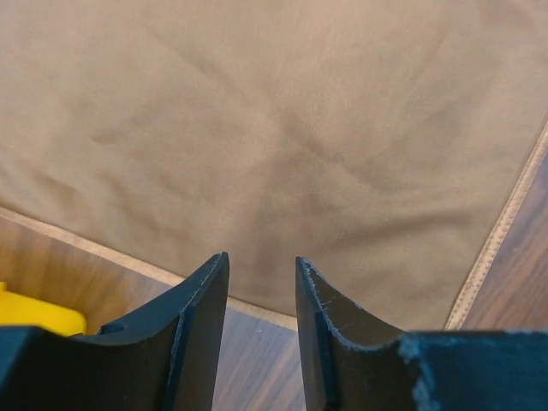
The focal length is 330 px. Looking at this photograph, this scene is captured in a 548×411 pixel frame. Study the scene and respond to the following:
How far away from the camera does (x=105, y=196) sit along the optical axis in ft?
0.638

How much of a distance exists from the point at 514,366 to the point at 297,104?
0.531 feet

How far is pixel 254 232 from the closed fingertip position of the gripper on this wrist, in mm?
45

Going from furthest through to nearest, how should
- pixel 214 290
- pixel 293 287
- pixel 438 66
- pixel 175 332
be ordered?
pixel 293 287
pixel 438 66
pixel 214 290
pixel 175 332

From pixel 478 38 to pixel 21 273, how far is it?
0.293 meters

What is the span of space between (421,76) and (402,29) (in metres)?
0.025

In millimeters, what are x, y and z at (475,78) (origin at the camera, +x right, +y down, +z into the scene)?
(100, -66, 168)

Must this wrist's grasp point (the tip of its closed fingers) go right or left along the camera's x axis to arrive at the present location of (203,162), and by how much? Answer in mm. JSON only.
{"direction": "left", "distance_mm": 34}

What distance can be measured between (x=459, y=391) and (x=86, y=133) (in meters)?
0.211

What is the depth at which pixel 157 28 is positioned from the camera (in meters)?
0.175

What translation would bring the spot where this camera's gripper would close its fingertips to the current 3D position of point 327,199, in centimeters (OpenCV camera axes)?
(3.5, -2.9, 3.6)

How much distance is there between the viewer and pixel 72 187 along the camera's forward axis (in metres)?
0.195

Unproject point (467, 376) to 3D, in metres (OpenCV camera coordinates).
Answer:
(0.018, 0.016, 0.031)

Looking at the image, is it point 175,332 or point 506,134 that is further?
point 506,134

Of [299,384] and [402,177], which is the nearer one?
[402,177]

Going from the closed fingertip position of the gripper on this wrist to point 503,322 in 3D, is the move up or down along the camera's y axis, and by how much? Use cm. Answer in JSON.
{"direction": "down", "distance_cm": 4.1}

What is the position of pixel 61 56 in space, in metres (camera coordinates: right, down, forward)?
(-0.120, -0.084, 0.182)

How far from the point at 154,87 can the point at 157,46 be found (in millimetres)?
21

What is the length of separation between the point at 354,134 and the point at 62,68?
0.541 ft

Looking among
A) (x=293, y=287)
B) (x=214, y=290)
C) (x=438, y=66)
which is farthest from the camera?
(x=293, y=287)

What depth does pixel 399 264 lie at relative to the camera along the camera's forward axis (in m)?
0.188

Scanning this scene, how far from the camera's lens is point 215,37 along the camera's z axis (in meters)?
0.174

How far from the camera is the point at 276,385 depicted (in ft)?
0.684

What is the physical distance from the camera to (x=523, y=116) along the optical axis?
16.9 cm

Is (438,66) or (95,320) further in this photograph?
(95,320)

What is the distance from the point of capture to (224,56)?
0.575 feet

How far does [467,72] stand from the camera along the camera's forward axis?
6.60 inches
